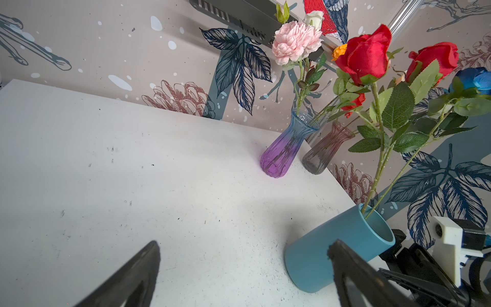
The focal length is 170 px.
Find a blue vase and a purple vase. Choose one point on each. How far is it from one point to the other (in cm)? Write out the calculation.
Blue vase: at (367, 236), depth ≈ 27.8 cm
Purple vase: at (278, 156), depth ≈ 58.0 cm
Offset in the image plane ≈ 13.8 cm
Depth offset = 58.0 - 27.8 = 30.2 cm
Distance = √(offset in the image plane² + depth offset²) = √(13.8² + 30.2²) = 33.2 cm
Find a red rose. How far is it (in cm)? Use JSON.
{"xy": [442, 51], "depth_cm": 24.5}
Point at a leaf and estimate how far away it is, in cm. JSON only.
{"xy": [369, 144], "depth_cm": 31.6}
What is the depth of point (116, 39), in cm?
48.1
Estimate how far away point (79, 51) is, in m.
0.468
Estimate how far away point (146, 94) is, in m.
0.594
